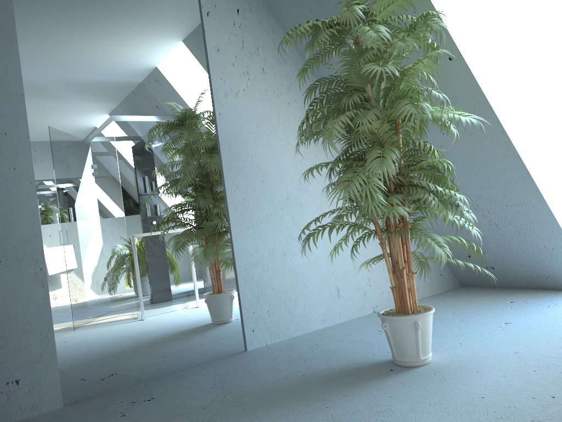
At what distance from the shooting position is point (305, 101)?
357cm

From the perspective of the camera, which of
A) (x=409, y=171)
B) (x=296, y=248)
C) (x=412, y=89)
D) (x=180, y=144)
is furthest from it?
(x=296, y=248)

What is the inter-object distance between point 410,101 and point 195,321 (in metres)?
1.78

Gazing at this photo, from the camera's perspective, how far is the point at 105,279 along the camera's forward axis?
106 inches

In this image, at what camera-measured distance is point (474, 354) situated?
2442 millimetres

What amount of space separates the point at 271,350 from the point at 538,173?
206cm

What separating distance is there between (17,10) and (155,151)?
1.01m

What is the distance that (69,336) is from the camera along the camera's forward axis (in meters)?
2.56

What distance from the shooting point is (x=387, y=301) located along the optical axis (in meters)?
3.84

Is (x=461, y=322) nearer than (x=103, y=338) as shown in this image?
No

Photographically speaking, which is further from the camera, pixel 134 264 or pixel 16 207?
pixel 134 264

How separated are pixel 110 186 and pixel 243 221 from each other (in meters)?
0.87

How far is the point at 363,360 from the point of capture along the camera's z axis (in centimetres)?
260

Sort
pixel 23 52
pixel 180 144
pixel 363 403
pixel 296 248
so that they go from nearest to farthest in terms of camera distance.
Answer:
1. pixel 363 403
2. pixel 23 52
3. pixel 180 144
4. pixel 296 248

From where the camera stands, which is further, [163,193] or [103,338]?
[163,193]

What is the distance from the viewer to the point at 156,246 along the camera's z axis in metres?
2.87

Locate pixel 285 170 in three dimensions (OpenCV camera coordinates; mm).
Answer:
(33, -287, 3416)

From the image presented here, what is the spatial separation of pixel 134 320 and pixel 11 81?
142 cm

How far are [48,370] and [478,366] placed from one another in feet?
6.94

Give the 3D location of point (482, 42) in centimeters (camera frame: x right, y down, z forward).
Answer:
(122, -102, 294)

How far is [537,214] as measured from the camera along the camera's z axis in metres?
3.29

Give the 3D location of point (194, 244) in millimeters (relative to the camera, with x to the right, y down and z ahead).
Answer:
(-536, 208, 3000)

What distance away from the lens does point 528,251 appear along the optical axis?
3.58 m
